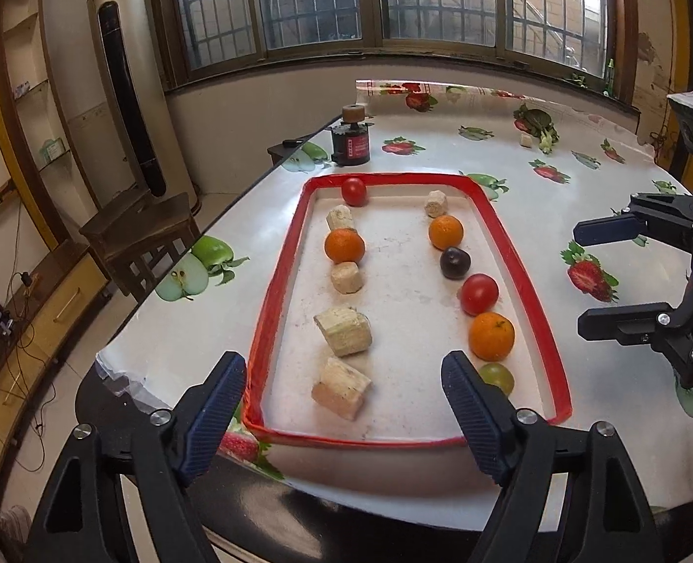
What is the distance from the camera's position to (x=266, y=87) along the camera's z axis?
54.20 inches

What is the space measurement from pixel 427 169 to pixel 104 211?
1.519 metres

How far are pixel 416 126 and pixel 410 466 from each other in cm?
61.2

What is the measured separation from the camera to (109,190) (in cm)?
148.7

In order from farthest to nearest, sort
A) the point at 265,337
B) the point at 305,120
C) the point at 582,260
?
the point at 305,120 → the point at 582,260 → the point at 265,337

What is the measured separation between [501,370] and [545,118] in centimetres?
66.7

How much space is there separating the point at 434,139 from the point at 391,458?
0.532m

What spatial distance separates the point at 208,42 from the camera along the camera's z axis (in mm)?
1389

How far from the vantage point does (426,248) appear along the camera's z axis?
0.950 feet

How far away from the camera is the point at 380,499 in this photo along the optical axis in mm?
141

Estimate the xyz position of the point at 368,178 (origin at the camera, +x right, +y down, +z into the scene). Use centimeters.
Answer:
(2.7, -12.5, 35.1)

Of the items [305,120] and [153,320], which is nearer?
[153,320]

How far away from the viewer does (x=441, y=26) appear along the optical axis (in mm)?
1064

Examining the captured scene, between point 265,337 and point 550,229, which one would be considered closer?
point 265,337

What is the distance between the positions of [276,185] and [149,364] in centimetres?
27.2

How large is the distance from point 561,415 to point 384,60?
1.498 metres

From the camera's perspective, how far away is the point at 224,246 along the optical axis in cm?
30.4

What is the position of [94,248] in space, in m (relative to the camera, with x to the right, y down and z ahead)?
(-1.222, -0.150, 1.089)

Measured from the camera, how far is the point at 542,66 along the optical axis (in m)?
0.930

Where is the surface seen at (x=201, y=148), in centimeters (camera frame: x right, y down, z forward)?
(-98.5, -90.4, 175.1)

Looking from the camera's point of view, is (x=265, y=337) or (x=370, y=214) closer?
(x=265, y=337)

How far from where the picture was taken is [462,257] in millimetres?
248

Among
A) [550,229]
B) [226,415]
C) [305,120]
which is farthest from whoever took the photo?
[305,120]
